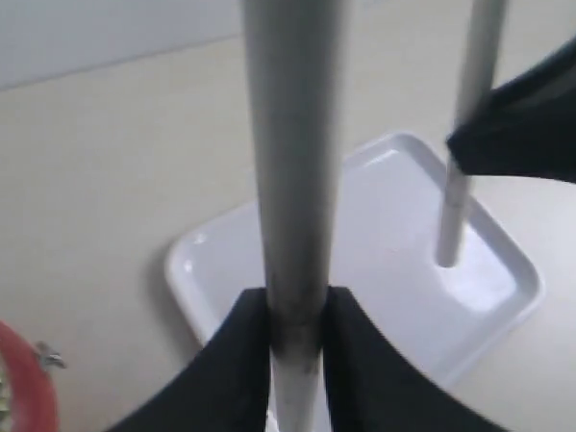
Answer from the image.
Q: Guess how far the red drum @ (x=28, y=400) is from the lens.
A: 0.218 m.
Q: the depth at the point at (x=248, y=150)?
A: 0.405 m.
Q: distance camera the tray @ (x=388, y=226)
A: 0.394 m.
Q: I'd like the distance from the camera to the point at (x=421, y=384).
A: 0.076 m.
Q: distance from camera to the point at (x=496, y=242)?
A: 0.405 m.
Q: Which is the far one, the point at (x=391, y=95) or the point at (x=362, y=388)?
A: The point at (x=391, y=95).
Q: From where the camera sits, does the point at (x=112, y=24) lie nearer than the point at (x=438, y=142)?
A: Yes.
Q: How long would a straight line from the point at (x=362, y=388) to the red drum @ (x=28, y=400) be?
A: 0.199 m.
